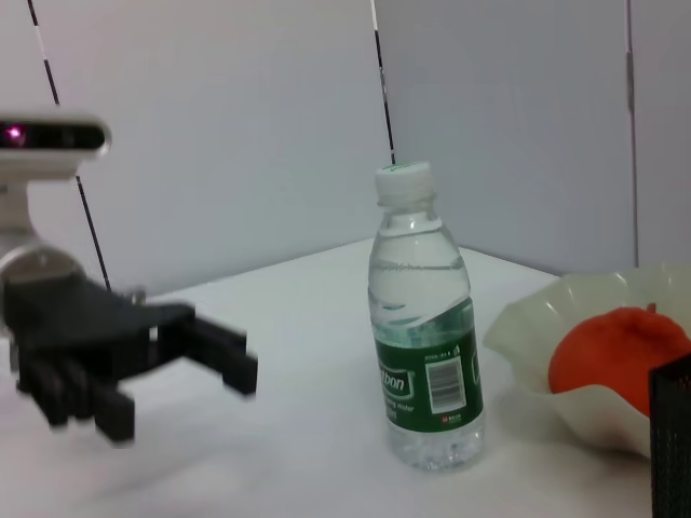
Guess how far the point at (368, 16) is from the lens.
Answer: Roughly 84.5 centimeters.
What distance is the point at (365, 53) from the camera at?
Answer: Roughly 85.5 centimeters.
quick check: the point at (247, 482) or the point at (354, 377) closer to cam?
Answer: The point at (247, 482).
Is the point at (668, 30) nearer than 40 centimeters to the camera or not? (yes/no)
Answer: No.
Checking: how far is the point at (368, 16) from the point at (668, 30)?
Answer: Roughly 44.0 centimeters.
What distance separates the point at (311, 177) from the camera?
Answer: Roughly 86.9 centimeters.
